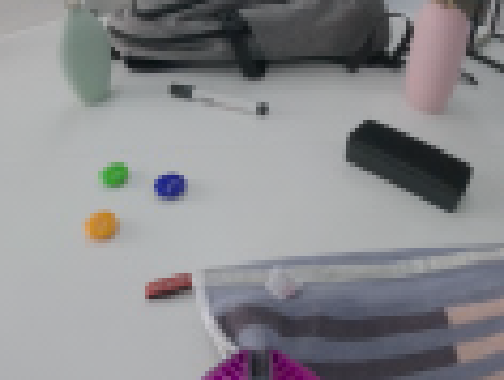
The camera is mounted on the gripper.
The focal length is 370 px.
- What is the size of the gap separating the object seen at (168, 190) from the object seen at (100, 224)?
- About 48 millimeters.
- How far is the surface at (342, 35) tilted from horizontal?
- About 87 deg.
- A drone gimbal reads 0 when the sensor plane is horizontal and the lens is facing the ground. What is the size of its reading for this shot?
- About 48 deg.
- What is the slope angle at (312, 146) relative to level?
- About 0 deg.
